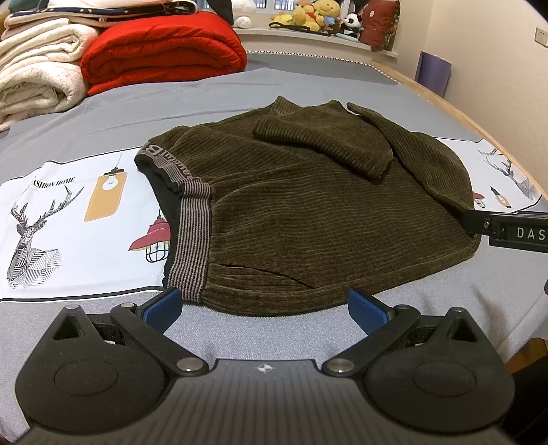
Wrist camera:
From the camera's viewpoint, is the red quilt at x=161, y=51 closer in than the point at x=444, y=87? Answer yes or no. yes
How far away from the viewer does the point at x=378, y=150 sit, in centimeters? about 43.9 cm
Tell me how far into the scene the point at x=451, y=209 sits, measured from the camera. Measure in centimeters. about 39.0 cm
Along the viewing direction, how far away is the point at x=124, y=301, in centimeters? about 25.1 cm
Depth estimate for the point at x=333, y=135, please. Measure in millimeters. about 448 mm
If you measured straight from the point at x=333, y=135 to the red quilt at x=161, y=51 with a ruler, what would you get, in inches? about 25.9 in
